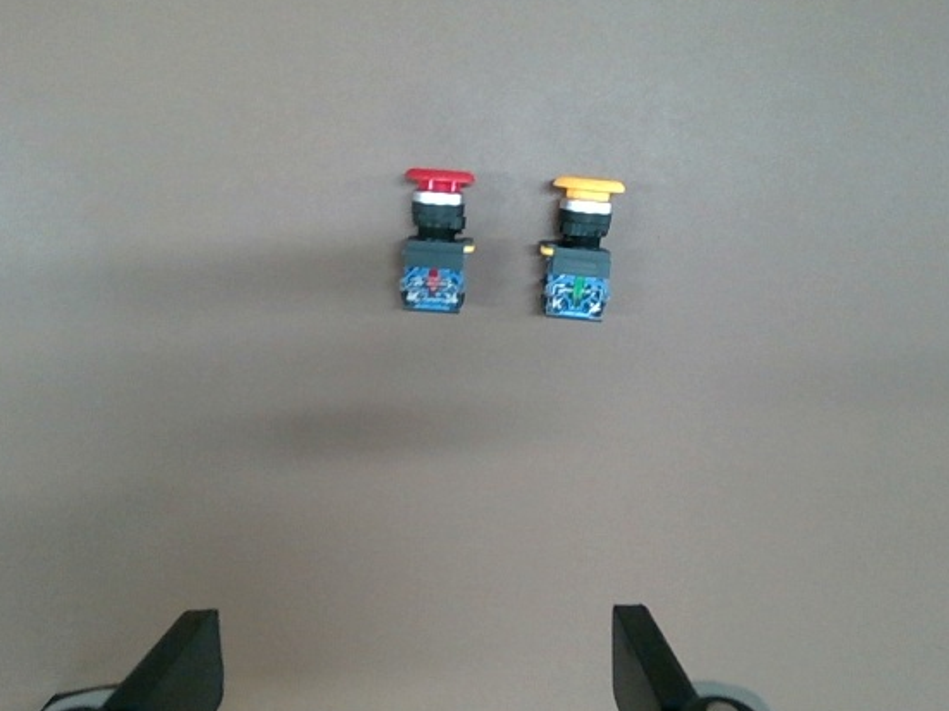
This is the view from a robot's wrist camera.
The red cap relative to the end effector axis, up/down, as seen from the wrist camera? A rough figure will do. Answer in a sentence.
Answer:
Measured in the wrist cam image, the red cap's vertical distance from the end effector's aim line is 14 cm up.
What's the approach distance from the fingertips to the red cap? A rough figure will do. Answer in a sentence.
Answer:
The red cap lies ahead of the gripper tips, along the gripper axis, by 21 cm.
